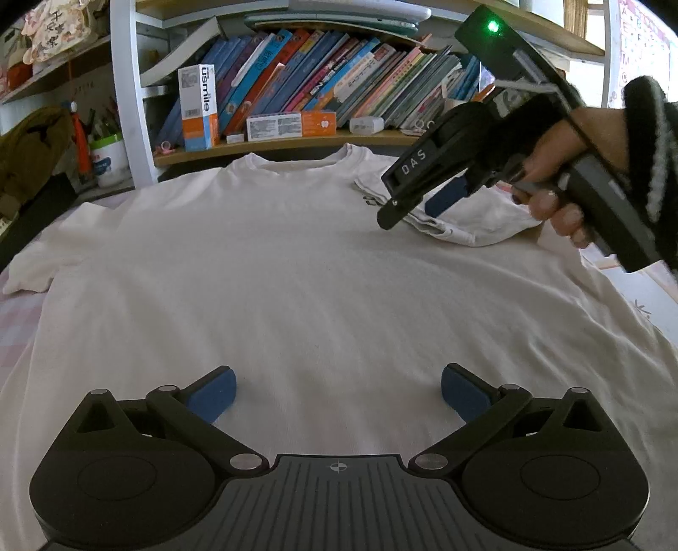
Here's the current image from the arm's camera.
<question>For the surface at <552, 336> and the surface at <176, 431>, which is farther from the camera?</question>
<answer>the surface at <552, 336></answer>
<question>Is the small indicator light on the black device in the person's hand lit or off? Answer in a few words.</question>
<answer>Lit up green</answer>
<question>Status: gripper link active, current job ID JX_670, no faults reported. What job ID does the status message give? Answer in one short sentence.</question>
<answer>The current job ID is JX_670.</answer>
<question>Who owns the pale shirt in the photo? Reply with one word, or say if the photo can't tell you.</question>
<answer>Unknown</answer>
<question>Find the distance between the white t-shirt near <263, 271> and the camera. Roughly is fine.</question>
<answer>23 cm</answer>
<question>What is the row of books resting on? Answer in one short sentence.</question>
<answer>The books are resting on a wooden shelf.</answer>
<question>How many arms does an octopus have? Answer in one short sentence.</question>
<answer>An octopus has eight arms.</answer>
